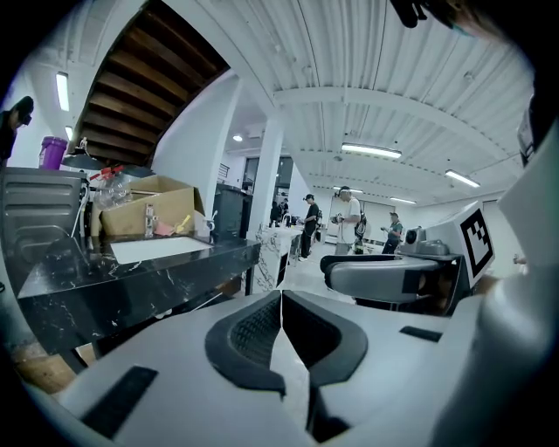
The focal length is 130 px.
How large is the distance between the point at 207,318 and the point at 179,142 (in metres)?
2.234

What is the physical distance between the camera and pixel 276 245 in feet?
4.690

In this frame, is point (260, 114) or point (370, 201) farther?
point (370, 201)

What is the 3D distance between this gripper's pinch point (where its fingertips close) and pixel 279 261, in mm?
1398

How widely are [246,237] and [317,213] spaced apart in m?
1.906

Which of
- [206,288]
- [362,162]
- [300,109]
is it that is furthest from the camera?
[362,162]

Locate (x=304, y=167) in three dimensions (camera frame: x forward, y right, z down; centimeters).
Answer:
(423.3, 85.1, -196.3)

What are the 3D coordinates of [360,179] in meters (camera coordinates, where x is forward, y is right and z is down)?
(4.147, 2.892, -1.623)

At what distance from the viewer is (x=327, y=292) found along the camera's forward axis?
74.16 inches

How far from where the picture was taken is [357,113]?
5.238 feet

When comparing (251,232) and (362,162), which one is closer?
(251,232)

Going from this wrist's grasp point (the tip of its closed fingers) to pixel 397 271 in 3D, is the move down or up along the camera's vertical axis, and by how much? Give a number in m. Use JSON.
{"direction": "up", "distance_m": 0.020}

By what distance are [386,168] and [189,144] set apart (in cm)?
455.0

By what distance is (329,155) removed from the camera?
3220 mm

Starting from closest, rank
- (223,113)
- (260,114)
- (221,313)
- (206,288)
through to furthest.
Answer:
1. (221,313)
2. (206,288)
3. (223,113)
4. (260,114)

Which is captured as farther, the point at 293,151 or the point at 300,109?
the point at 293,151

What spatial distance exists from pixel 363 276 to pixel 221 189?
1582mm

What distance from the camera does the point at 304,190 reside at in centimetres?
418.0

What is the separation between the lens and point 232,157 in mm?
4313

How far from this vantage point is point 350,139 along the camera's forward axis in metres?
2.341

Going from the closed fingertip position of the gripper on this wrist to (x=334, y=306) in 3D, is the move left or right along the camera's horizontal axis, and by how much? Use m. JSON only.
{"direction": "right", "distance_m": 0.026}

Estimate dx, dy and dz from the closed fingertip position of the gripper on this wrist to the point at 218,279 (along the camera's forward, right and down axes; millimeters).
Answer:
(415, -274, 189)

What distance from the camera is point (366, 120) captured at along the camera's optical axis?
1661 mm

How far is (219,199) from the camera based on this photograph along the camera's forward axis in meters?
1.432

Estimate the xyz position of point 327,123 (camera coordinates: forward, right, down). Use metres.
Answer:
(2.060, 0.923, -1.928)

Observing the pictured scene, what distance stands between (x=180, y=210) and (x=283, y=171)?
391.3cm

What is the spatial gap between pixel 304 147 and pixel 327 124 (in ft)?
3.783
